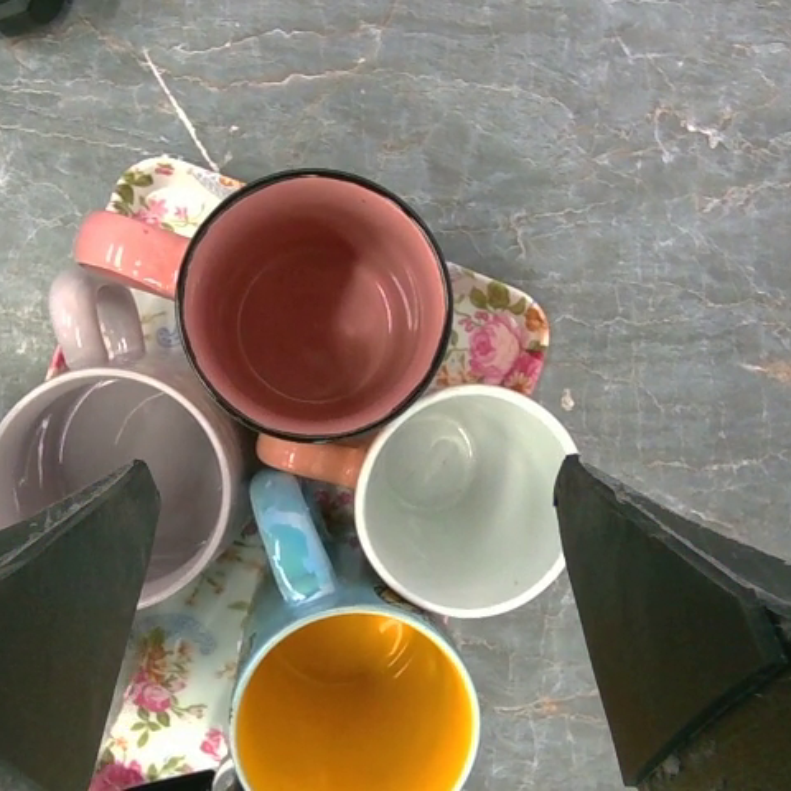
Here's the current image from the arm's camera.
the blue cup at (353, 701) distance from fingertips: 21.0 centimeters
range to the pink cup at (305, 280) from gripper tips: 20.0 centimeters
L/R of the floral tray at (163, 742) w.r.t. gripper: left
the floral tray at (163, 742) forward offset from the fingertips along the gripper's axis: 0.7 centimeters
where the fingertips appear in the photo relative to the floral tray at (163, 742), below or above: above
